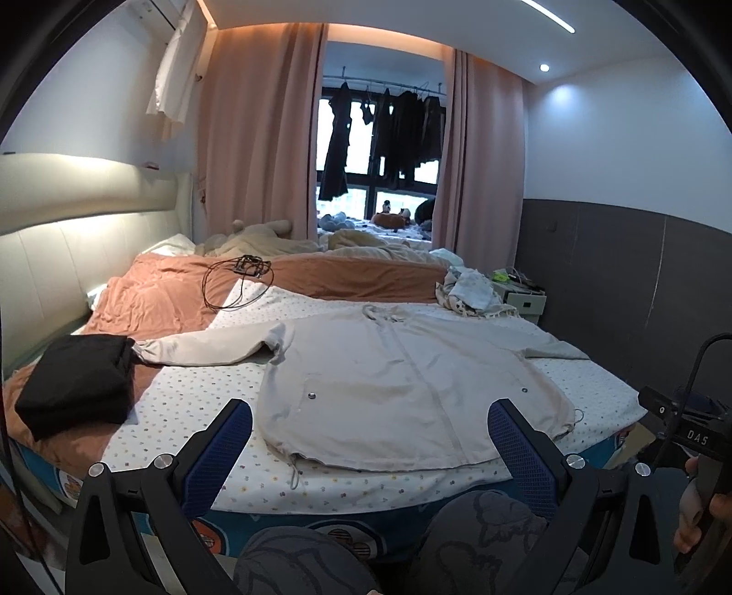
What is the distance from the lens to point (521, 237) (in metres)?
2.076

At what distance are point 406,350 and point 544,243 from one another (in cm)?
180.0

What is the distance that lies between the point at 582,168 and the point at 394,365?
1985mm

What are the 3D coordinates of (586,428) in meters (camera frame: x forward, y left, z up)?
(0.431, -0.468, -0.236)

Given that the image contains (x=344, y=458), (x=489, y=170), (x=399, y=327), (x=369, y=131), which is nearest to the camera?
(x=344, y=458)

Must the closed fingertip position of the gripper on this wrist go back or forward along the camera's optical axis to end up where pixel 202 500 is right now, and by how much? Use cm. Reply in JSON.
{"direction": "back", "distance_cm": 6.7}

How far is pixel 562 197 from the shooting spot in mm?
1580

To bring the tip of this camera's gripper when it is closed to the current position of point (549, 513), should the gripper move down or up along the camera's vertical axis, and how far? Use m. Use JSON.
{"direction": "down", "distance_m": 0.024}

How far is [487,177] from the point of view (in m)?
1.821

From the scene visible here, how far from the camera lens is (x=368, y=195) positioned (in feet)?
8.908

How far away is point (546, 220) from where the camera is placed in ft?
5.831

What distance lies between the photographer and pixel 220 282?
0.977 meters

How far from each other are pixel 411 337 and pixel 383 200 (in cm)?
231.8

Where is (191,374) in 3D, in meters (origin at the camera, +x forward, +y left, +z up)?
(0.514, 0.383, -0.122)

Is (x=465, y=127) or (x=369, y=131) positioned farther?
(x=369, y=131)

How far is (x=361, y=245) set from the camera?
152.6 cm

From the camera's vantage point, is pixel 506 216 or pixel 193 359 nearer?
pixel 193 359

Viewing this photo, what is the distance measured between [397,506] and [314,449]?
0.148 metres

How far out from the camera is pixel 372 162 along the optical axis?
256.5 cm

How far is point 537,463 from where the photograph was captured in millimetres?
68

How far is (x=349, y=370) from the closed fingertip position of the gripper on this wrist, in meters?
0.488

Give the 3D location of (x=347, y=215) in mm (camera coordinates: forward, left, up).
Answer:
(2710, 215, 1048)

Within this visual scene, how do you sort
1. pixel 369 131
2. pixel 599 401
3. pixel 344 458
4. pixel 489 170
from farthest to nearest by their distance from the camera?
pixel 369 131 → pixel 489 170 → pixel 599 401 → pixel 344 458

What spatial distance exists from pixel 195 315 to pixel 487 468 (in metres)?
0.949

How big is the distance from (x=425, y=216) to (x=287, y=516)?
249.9 centimetres

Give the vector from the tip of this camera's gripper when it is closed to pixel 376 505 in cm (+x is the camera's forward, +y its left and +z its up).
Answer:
(20.1, -1.2, -22.8)

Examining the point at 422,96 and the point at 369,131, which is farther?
the point at 369,131
